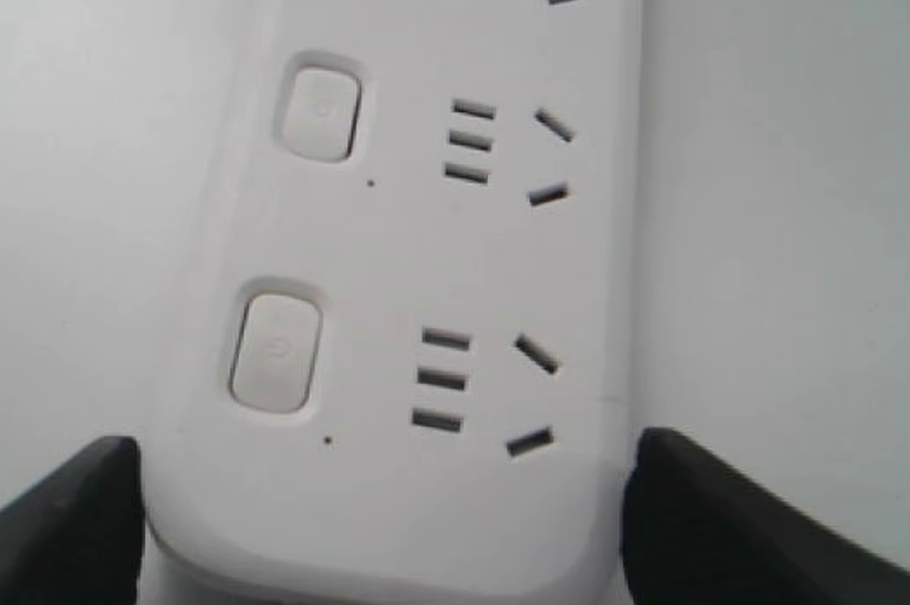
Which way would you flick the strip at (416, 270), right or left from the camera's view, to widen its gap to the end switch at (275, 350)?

Right.

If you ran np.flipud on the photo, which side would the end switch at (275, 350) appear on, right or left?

Left.

